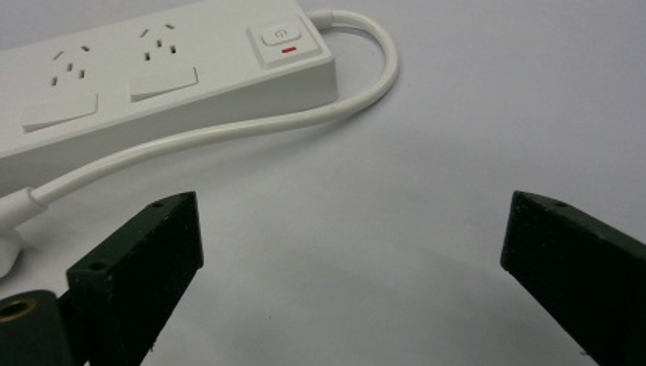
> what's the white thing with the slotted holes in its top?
it's a power strip.
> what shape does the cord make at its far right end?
it bends round in a u-shaped curve.
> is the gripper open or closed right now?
it's open, with a wide gap between its two black fingers.
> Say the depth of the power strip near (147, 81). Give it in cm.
14.9 centimetres
